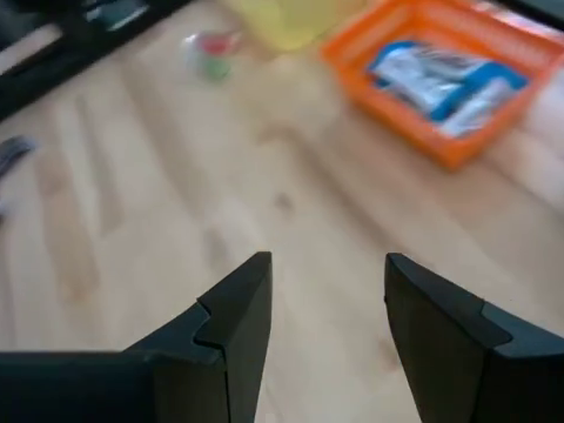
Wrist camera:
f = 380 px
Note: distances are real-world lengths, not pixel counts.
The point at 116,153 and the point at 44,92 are 7.9 inches apart.
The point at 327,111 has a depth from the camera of 14.0 inches.
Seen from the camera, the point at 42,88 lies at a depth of 20.6 inches.
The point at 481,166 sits 11.1 inches from the camera.
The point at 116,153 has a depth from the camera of 16.5 inches.
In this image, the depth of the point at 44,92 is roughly 20.7 inches.
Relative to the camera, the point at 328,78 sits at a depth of 14.8 inches.
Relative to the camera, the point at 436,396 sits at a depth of 3.0 inches.
